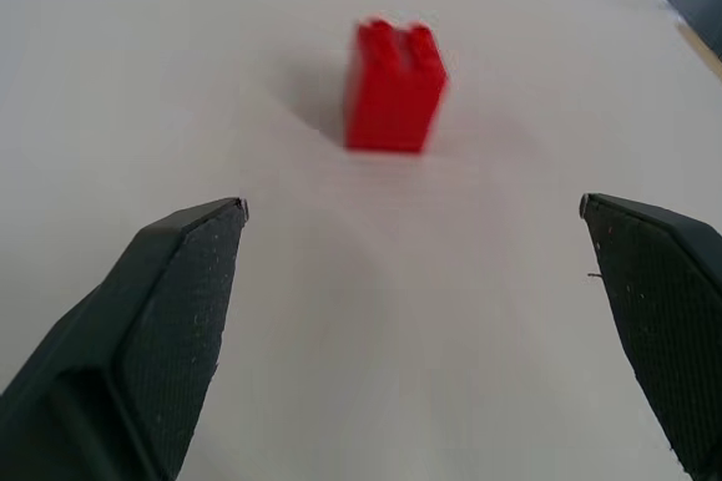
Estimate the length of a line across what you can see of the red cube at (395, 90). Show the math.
Physical size ≈ 4.8 cm
Endpoints: (388, 149), (403, 31)
Size in the image = √((403 − 388)² + (149 − 31)²) = 119 px
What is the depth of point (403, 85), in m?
0.183
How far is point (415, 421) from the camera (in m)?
0.128
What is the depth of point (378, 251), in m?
0.167
